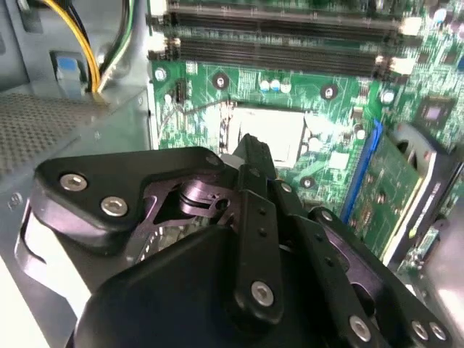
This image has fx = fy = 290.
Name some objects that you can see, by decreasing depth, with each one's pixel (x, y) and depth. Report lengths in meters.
blue expansion slot: [370, 145], 0.200 m
green motherboard: [325, 85], 0.194 m
yellow cable: [95, 76], 0.190 m
green wire: [127, 35], 0.187 m
black RAM slot: [306, 59], 0.183 m
black RAM slot: [253, 25], 0.176 m

